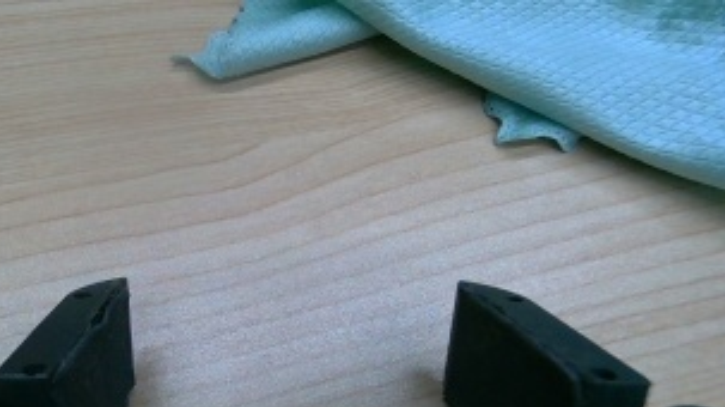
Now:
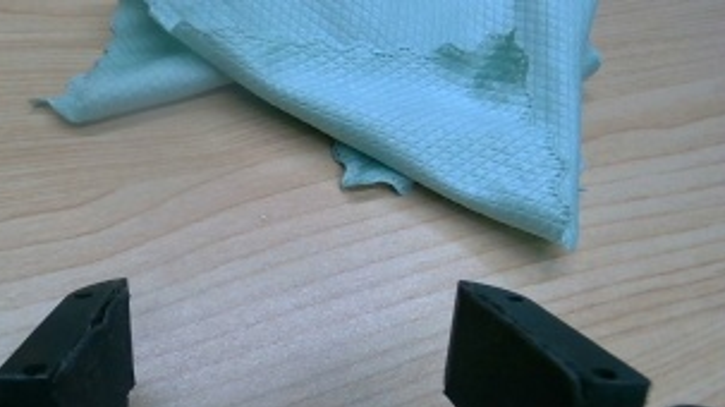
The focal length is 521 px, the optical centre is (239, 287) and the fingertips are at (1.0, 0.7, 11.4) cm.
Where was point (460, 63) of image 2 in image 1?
[640, 2]
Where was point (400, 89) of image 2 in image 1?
[566, 35]
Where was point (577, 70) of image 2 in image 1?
out of view
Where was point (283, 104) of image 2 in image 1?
[434, 55]
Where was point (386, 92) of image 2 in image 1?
[550, 38]
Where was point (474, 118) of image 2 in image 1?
[660, 62]
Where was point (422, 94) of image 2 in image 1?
[592, 39]
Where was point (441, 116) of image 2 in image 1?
[619, 61]
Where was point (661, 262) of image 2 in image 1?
out of view
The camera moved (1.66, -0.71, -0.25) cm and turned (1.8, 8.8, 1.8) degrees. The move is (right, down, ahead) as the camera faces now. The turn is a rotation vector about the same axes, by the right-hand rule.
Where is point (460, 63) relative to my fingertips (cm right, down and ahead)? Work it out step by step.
In image 1: (640, 2)
Lens distortion: small
Without the rotation = (640, 2) rotated by (-1.8, -8.8, -1.8) degrees = (513, 38)
Disparity in x = 513 - 460 = 53 px
Pixels from centre = 513 - 239 = 274 px
Depth = (focal length * move right - pixels from centre * move ahead) / disparity = (521 * 1.66 - 274 * (-0.25)) / 53 = (864.86 - (-68.5)) / 53 = 933.36 / 53 = 17.6 cm
Right of the camera = (x - centre x) * depth / focal length = (460 - 239) * 17.6 / 521 = 7.5 cm
Down from the camera = (y - centre y) * depth / focal length = (63 - 287) * 17.6 / 521 = -7.6 cm
Offset = (right, down, depth) - fingertips = (7.5, -7.6, 17.6) - (1.0, 0.7, 11.4) = (6.5, -8.3, 6.2) cm
Would closing now pinch that exact spot? no
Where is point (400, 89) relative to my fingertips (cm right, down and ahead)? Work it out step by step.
In image 1: (566, 35)
Lens distortion: small
Without the rotation = (566, 35) rotated by (-1.8, -8.8, -1.8) degrees = (453, 65)
Disparity in x = 453 - 400 = 53 px
Pixels from centre = 453 - 239 = 214 px
Depth = (focal length * move right - pixels from centre * move ahead) / disparity = (521 * 1.66 - 214 * (-0.25)) / 53 = (864.86 - (-53.5)) / 53 = 918.36 / 53 = 17.3 cm
Right of the camera = (x - centre x) * depth / focal length = (400 - 239) * 17.3 / 521 = 5.3 cm
Down from the camera = (y - centre y) * depth / focal length = (89 - 287) * 17.3 / 521 = -6.6 cm
Offset = (right, down, depth) - fingertips = (5.3, -6.6, 17.3) - (1.0, 0.7, 11.4) = (4.3, -7.3, 5.9) cm
Would closing now pinch that exact spot? no
